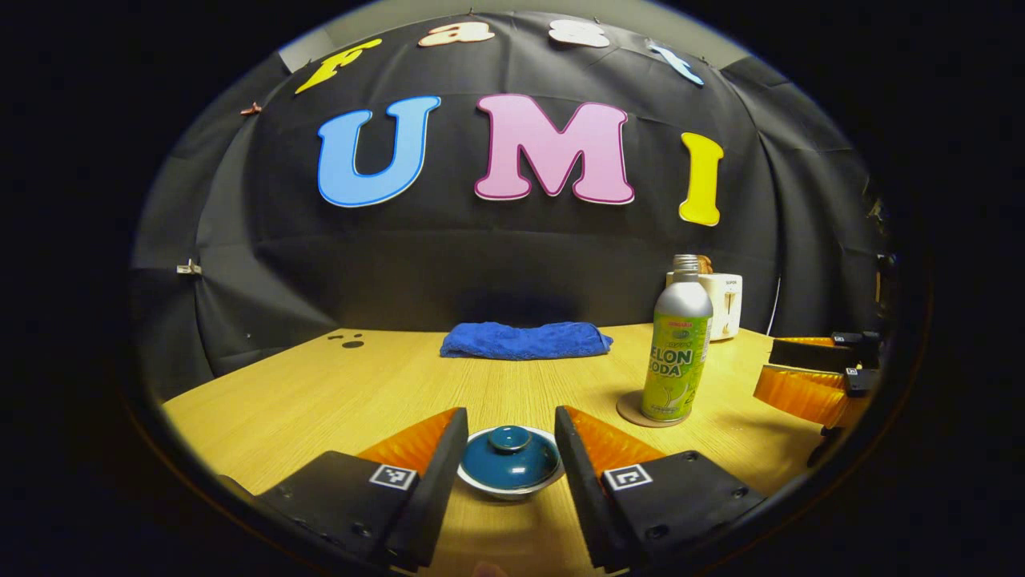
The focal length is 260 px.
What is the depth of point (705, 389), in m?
0.25
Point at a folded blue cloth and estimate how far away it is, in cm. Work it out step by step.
Pixel: (524, 341)
Edge pixels: (443, 341), (612, 340)
Span in pixels = sqrt((612 - 443)**2 + (341 - 340)**2) = 169 px
True span ~ 31.0 cm
Distance = focal length * true span / span in pixels = 260 * 31.0 / 169 = 47.7 cm
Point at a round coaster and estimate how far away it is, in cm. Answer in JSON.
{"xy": [628, 410], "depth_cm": 23.6}
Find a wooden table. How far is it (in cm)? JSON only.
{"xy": [321, 400], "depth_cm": 24.5}
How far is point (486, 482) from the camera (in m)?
0.10
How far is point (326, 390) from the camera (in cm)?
27.4
